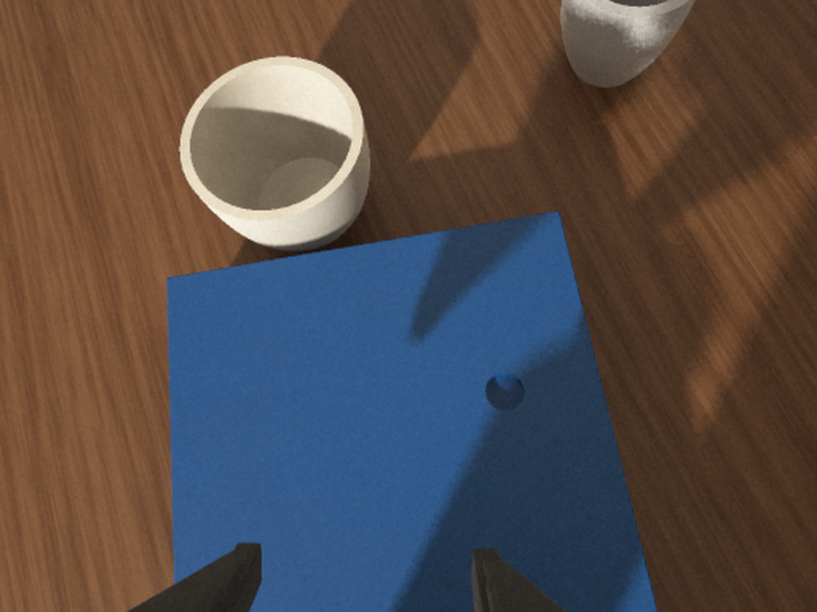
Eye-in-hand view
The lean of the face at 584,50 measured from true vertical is 8 degrees.
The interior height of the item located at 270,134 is 2 inches.
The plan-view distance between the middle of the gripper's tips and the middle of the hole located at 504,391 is 2 inches.
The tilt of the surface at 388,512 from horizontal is 0 degrees.
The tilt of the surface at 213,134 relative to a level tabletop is 87 degrees.
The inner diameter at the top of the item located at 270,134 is 2 inches.
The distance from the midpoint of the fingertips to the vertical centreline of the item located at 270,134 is 5 inches.
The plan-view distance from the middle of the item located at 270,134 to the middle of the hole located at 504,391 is 5 inches.
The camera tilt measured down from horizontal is 72 degrees.
